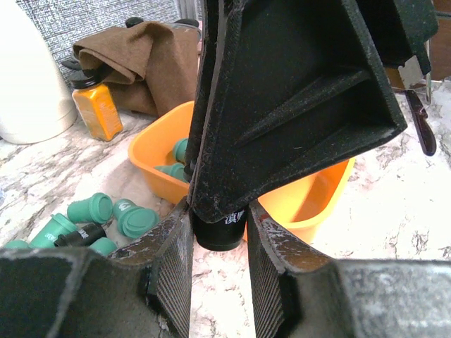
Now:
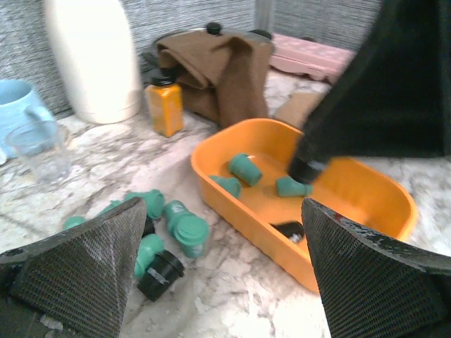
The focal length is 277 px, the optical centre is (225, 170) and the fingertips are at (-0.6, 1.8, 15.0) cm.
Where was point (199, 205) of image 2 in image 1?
[150, 198]
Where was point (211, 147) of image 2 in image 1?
[148, 138]
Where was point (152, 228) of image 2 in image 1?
[102, 232]
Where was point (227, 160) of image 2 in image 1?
[170, 149]
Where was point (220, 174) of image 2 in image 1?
[167, 164]
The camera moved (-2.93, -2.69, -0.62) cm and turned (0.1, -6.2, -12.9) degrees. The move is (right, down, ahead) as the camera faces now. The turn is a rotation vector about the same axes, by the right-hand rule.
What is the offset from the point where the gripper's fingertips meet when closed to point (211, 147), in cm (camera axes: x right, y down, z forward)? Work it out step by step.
Match in image 1: (148, 138)
Lens distortion: small
With the camera's turn undone = (148, 138) rotated by (-0.1, 6.2, 12.9) degrees = (188, 126)
Disparity in x = 188 - 211 = -23 px
Pixels from centre = 188 - 225 = -37 px
Depth = (focal length * move right - pixels from centre * move ahead) / disparity = (277 * (-2.93) - (-37) * (-0.62)) / (-23) = (-811.61 - 22.94) / (-23) = -834.55 / (-23) = 36.3 cm
Right of the camera = (x - centre x) * depth / focal length = (211 - 225) * 36.3 / 277 = -1.8 cm
Down from the camera = (y - centre y) * depth / focal length = (147 - 170) * 36.3 / 277 = -3.0 cm
From the fingertips = (right, down, depth) - fingertips = (-1.8, -3.0, 36.3) - (-0.6, 1.8, 15.0) = (-1.2, -4.8, 21.3) cm
Is that point where the fingertips would close? no
